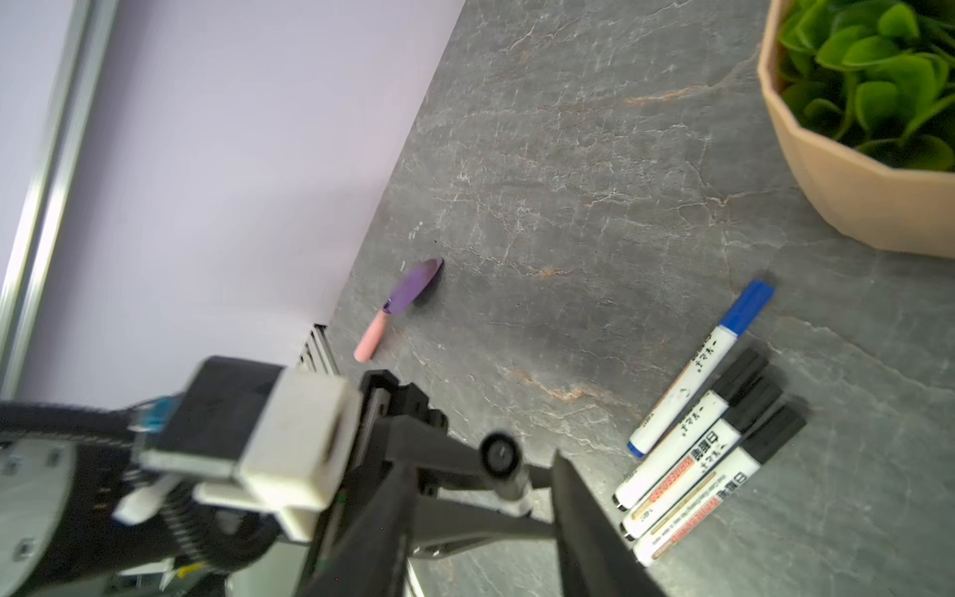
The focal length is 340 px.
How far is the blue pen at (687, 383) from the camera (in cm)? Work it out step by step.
Physical size ≈ 13.7 cm
Edge pixels: (633, 453), (765, 283)
Size in the image = √((765 - 633)² + (453 - 283)²) = 215 px
Depth = focal length × physical size / size in the image = 340 × 13.7 / 215 = 21.7 cm
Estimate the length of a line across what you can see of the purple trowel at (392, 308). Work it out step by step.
Physical size ≈ 19.6 cm
Edge pixels: (355, 357), (432, 258)
Size in the image = √((432 - 355)² + (357 - 258)²) = 125 px
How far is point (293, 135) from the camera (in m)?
0.543
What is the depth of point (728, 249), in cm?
23.8
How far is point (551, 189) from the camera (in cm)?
35.9
